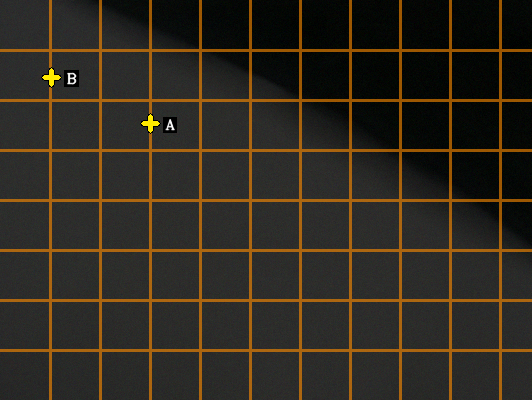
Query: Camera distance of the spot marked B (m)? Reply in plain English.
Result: Along the camera's viewing axis, the spot marked B is 0.242 m out.
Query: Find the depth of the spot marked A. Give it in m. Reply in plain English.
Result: Looking through the camera, the spot marked A is about 0.233 m away.
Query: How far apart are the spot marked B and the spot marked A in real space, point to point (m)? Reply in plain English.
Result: The distance of the spot marked B from the spot marked A is about 0.039 m.
